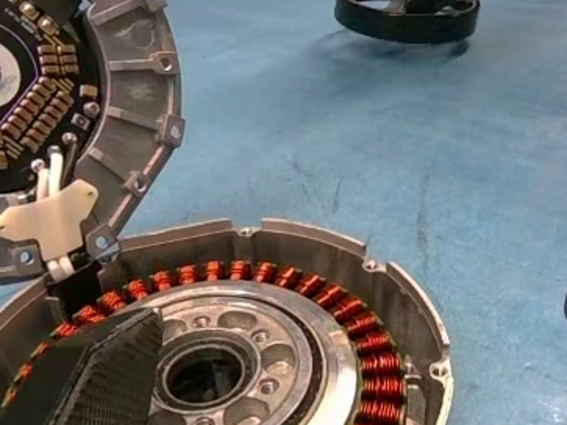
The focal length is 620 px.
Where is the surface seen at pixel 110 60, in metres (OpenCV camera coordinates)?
(-0.041, -0.036, 0.150)

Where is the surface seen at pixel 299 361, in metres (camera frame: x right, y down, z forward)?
(0.003, 0.029, 0.118)

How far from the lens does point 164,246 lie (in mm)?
152

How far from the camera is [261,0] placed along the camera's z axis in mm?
469

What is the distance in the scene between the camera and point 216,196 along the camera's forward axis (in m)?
0.227

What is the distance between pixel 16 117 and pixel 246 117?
154 mm

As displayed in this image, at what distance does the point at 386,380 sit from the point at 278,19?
0.349 m

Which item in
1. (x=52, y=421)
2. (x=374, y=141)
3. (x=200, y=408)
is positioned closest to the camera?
(x=52, y=421)

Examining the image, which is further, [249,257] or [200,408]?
[249,257]

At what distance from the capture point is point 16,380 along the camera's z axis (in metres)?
0.124

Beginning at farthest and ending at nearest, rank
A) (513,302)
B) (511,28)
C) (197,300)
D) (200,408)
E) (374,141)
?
(511,28) > (374,141) > (513,302) > (197,300) > (200,408)

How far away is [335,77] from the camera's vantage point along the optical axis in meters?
0.325

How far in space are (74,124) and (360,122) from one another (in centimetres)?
15.4

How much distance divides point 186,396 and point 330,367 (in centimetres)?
2.9

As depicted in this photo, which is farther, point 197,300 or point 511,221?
point 511,221

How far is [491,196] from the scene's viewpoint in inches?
8.64

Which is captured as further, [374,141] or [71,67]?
[374,141]

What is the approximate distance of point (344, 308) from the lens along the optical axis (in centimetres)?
13.2

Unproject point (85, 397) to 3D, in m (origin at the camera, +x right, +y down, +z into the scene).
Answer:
(-0.025, 0.023, 0.077)

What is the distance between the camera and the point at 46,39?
14.4cm

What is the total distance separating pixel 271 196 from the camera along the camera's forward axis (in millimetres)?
225

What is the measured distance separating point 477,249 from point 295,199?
67 mm

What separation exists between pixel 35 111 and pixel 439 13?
257 millimetres
